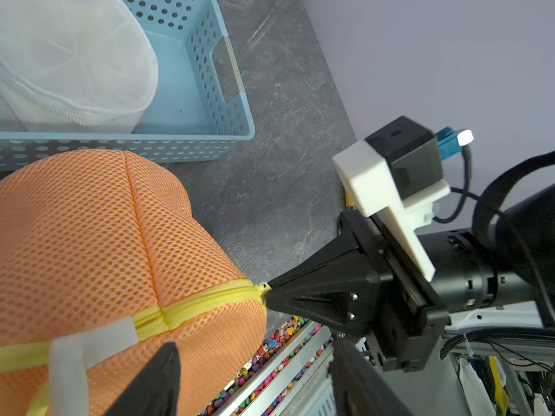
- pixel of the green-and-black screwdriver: not in frame
- the point at (347, 316) or the point at (134, 146) in front: the point at (347, 316)
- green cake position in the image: not in view
- the point at (554, 228) z distance from camera: 13.8 centimetres
